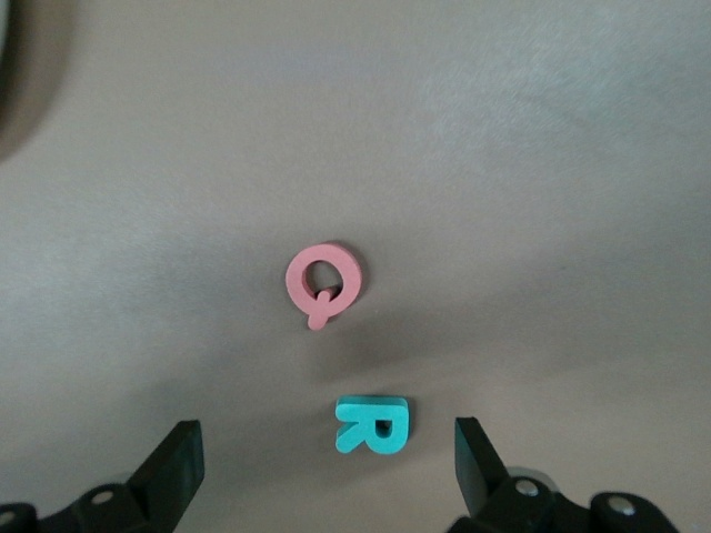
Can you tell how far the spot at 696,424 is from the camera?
19.7 cm.
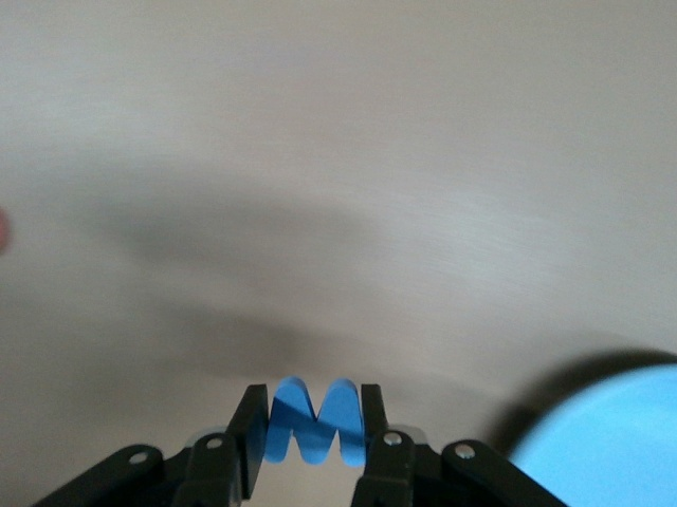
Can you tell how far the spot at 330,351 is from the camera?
22.3 cm.
